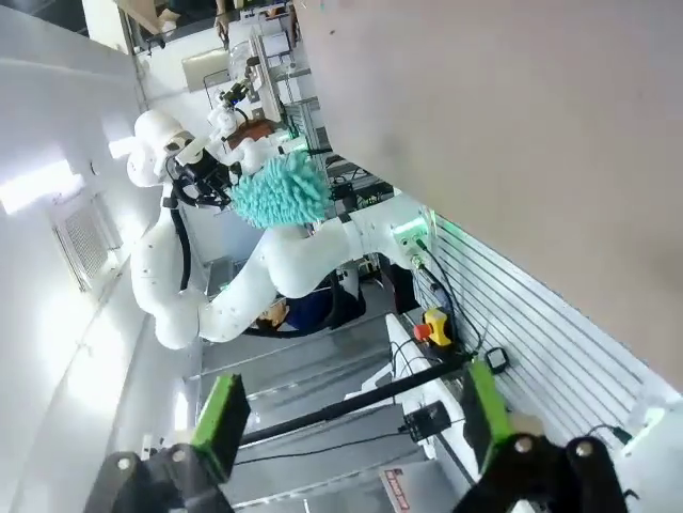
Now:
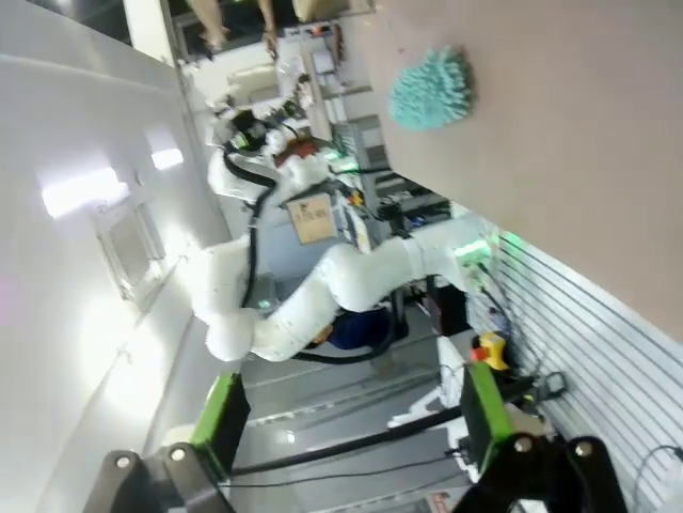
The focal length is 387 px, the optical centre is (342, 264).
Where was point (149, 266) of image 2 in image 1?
[107, 256]
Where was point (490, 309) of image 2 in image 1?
[432, 285]
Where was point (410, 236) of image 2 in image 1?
[349, 218]
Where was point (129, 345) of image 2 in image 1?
[88, 338]
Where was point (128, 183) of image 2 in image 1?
[83, 174]
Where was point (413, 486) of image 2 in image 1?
[375, 463]
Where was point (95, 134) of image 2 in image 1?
[49, 126]
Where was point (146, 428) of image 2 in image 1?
[111, 419]
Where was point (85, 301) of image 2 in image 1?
[44, 296]
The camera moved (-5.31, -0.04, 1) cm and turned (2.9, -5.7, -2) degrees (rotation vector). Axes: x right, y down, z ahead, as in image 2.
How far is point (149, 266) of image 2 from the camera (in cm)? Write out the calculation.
Same point in image 1: (107, 256)
Lens distortion: too large to triangulate
Depth ≈ 314.2 cm
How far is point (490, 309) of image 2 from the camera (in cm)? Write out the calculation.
Same point in image 1: (432, 285)
Lens distortion: too large to triangulate
Depth ≈ 96.3 cm
